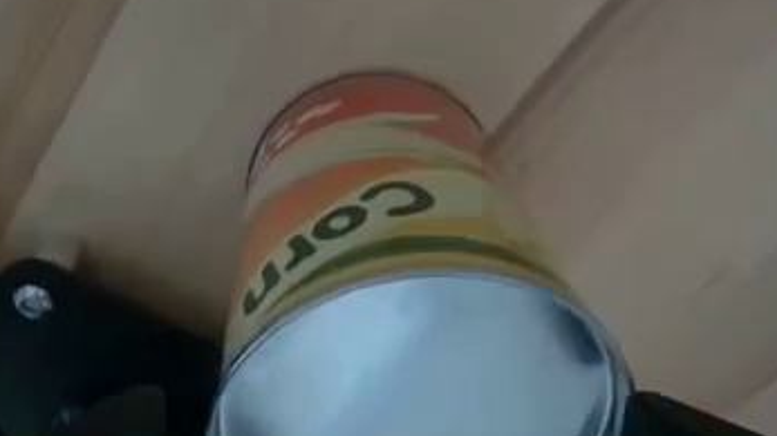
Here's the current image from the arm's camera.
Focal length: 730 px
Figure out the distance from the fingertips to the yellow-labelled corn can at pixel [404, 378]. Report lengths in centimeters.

0.8 centimeters

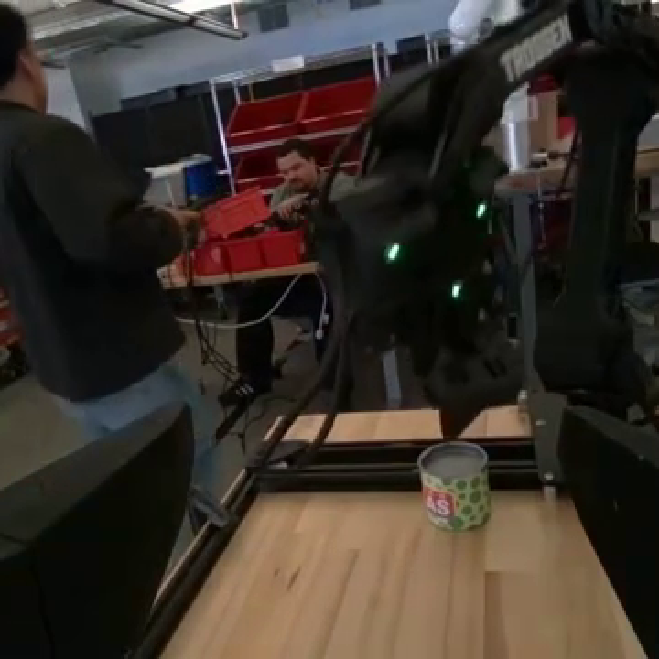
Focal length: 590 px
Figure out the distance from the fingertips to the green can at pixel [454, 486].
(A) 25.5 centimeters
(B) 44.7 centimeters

B

